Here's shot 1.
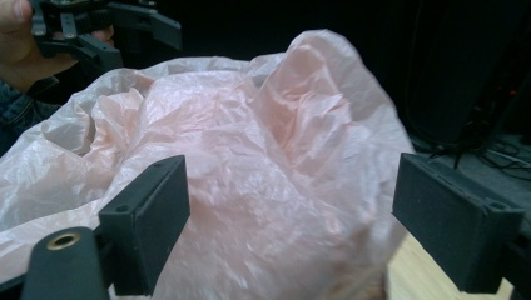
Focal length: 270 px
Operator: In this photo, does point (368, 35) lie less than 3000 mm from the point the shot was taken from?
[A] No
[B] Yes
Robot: B
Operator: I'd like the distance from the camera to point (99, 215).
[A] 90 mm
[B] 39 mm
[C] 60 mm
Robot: C
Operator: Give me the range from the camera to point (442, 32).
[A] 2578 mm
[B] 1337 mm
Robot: B
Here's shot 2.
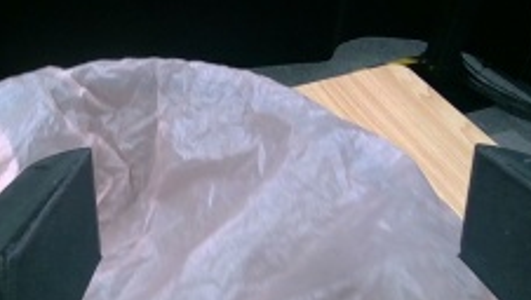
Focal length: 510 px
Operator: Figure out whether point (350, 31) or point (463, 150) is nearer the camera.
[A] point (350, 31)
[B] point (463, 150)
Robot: B
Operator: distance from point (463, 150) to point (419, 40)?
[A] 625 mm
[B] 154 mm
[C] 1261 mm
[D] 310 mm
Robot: C
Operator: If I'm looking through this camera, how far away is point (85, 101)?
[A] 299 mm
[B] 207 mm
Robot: B
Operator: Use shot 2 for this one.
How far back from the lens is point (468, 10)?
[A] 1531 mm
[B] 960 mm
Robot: A
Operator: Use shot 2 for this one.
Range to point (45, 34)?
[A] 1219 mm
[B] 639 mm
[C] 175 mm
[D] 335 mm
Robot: A
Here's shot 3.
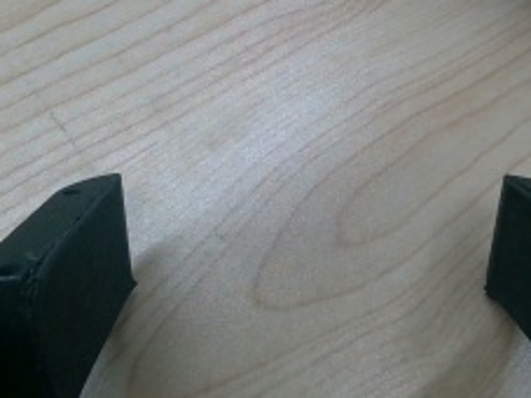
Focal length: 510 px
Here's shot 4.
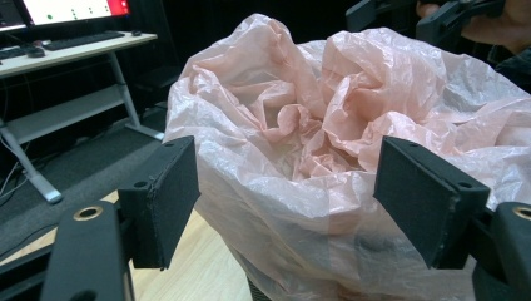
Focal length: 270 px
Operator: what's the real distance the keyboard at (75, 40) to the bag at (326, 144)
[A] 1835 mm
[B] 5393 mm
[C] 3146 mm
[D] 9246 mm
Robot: A
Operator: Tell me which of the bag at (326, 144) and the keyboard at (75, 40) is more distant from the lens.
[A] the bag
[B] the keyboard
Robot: B
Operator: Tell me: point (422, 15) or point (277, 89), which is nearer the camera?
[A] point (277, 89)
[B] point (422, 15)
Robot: A
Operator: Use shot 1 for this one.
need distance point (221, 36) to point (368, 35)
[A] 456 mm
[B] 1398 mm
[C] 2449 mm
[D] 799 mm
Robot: D
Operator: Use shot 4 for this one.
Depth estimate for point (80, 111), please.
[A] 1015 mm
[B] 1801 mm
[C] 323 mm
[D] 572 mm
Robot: B
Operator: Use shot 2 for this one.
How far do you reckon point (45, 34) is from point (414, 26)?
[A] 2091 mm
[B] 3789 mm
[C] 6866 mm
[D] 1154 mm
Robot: D
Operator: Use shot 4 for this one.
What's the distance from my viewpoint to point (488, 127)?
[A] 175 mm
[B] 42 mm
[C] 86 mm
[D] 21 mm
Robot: A
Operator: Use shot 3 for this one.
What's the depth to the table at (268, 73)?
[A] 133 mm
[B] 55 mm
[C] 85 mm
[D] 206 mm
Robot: A
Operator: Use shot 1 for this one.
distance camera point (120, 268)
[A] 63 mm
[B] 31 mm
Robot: A
